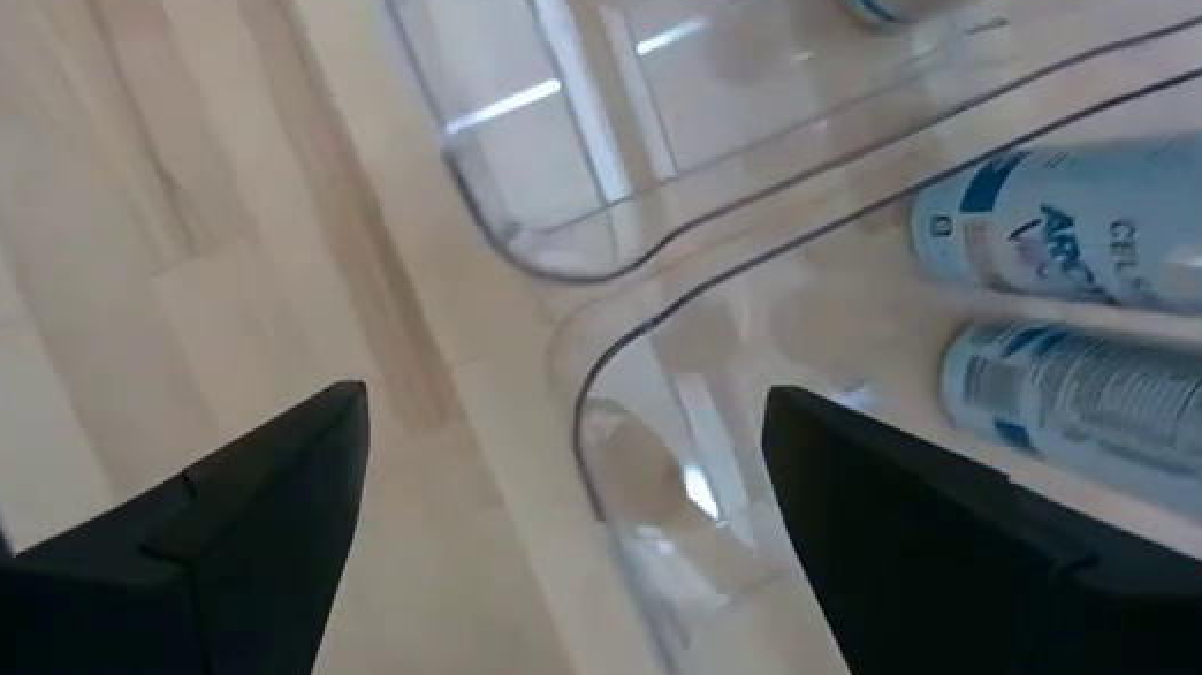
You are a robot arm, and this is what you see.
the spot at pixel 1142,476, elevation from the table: 9.9 centimetres
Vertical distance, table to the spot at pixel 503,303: 0.0 centimetres
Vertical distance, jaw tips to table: 19.6 centimetres
